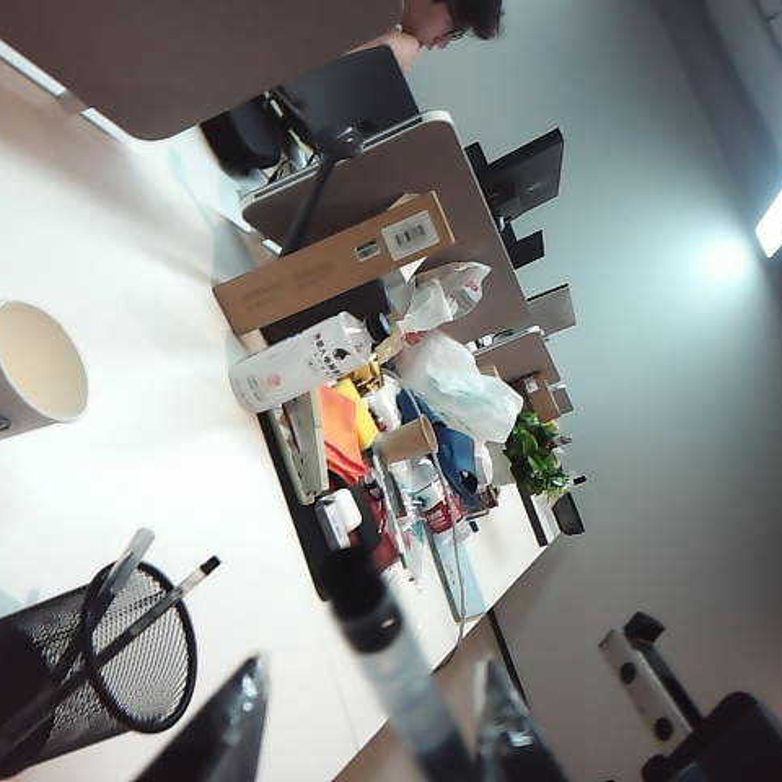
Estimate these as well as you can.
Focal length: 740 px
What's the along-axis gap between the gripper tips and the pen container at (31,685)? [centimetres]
Moving straight along its axis, the tool tip reaches the level of the pen container at (31,685) after 18.3 centimetres.
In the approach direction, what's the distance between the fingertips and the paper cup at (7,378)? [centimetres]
The approach depth from the fingertips to the paper cup at (7,378) is about 27.6 centimetres.
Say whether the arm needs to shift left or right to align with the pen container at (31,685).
In this image, the pen container at (31,685) sits on the gripper's left.
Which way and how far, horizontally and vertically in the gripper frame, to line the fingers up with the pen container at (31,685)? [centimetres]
To center the pen container at (31,685) on the tool axis, the gripper moves 19.4 centimetres left and 22.3 centimetres down.
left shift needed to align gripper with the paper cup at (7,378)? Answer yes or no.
yes
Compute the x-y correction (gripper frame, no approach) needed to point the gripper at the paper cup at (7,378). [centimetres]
The alignment correction needed for the paper cup at (7,378) in gripper coordinates is 22.0 centimetres left and 10.2 centimetres down.
